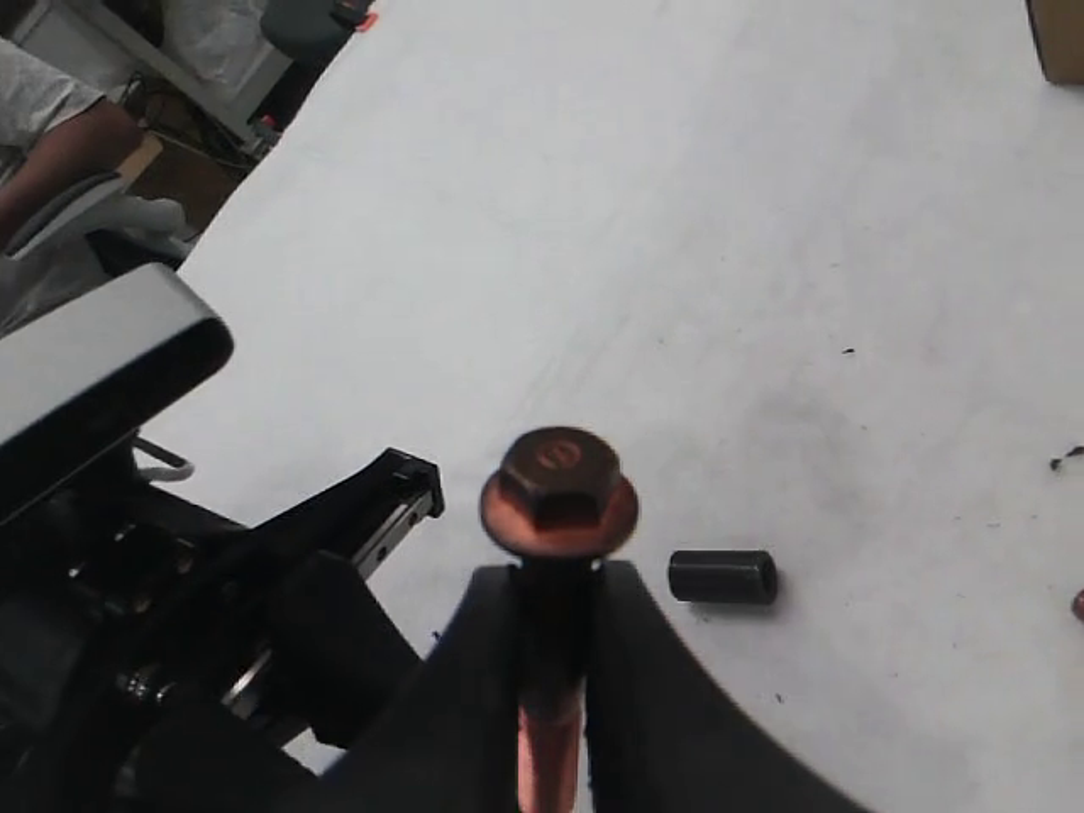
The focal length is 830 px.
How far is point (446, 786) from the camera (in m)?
0.066
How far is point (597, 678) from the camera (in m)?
0.097
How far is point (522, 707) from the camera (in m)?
0.116
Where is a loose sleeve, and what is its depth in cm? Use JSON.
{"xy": [724, 576], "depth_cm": 28.0}
